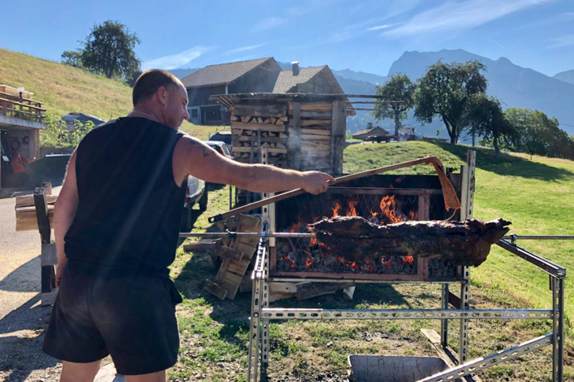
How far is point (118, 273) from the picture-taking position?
216cm

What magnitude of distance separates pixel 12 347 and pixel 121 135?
4032mm

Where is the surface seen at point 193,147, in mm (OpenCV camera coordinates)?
(-548, -257, 2234)

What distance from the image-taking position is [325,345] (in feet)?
16.1

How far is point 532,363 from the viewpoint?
4.55 m

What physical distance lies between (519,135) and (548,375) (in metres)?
35.1

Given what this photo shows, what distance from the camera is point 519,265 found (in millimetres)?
9781

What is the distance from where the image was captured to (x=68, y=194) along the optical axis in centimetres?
252

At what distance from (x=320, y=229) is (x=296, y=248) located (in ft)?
5.10

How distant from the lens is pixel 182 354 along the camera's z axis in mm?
4602

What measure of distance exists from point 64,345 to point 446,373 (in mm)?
2740

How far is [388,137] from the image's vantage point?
3994 cm

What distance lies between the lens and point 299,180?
2.56 meters

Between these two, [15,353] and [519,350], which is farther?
[15,353]

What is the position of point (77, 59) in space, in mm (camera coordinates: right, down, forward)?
(-43950, -27623, 79688)

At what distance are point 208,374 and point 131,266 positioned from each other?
259cm

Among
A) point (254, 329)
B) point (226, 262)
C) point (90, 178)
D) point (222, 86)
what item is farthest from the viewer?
point (222, 86)

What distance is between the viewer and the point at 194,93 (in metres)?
46.0

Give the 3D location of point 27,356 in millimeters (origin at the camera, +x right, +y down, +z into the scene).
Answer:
(-3043, 1938, 4449)

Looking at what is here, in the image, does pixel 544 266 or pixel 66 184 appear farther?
pixel 544 266

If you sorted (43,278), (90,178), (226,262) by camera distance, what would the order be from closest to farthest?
(90,178) → (43,278) → (226,262)

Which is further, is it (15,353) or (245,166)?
(15,353)

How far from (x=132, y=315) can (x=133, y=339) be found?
0.44 ft
